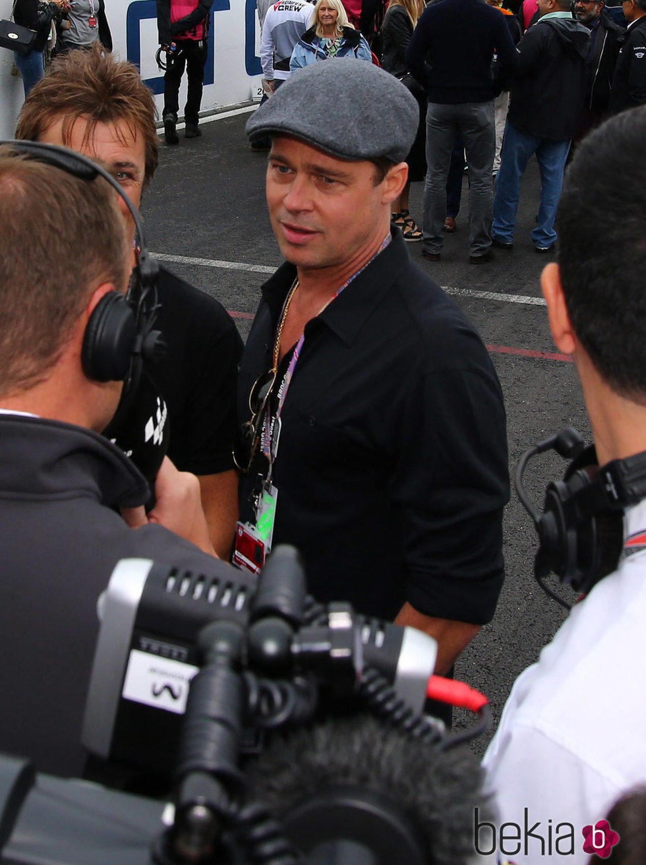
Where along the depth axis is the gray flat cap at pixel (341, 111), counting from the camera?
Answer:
Approximately 1.89 meters.
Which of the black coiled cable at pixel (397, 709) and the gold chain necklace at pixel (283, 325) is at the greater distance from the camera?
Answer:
The gold chain necklace is further away.
